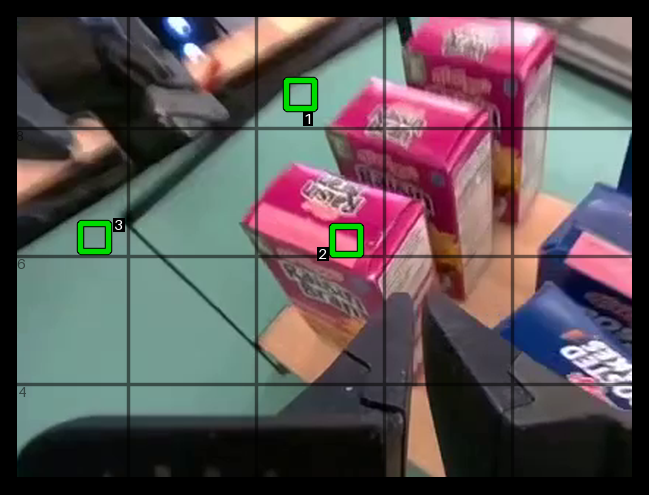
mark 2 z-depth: 19.0 cm
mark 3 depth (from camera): 49.8 cm
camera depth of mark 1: 53.5 cm
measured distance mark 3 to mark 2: 38.7 cm
